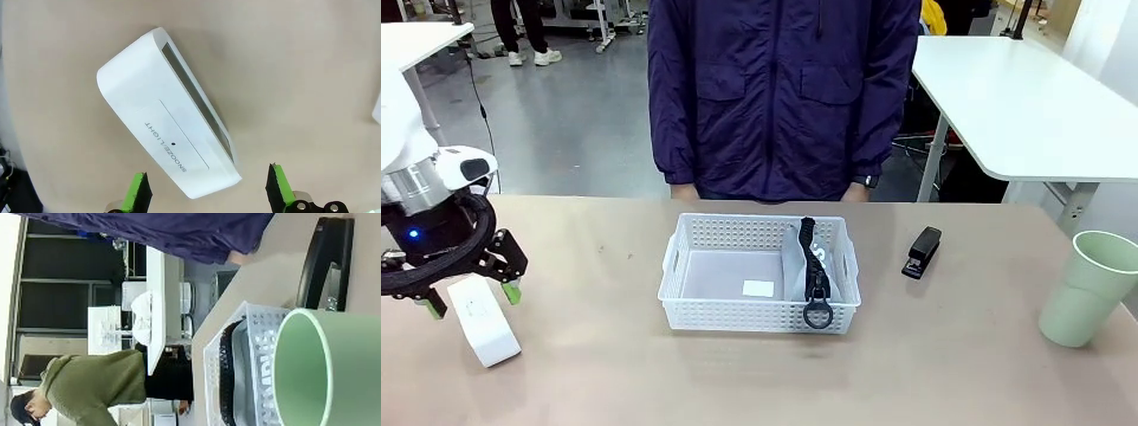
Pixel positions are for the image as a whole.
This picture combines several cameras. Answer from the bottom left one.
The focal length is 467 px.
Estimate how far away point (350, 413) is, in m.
0.255
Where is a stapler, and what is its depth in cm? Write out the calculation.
Pixel: (328, 261)
Endpoints: (304, 260), (349, 265)
Size in the image = sqrt((349 - 304)**2 + (265 - 260)**2) = 45 px
Physical size ~ 5.3 cm
Distance from the camera = focal length * physical size / size in the image = 467 * 5.3 / 45 = 55.0 cm
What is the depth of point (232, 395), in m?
0.672
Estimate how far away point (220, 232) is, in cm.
82.6
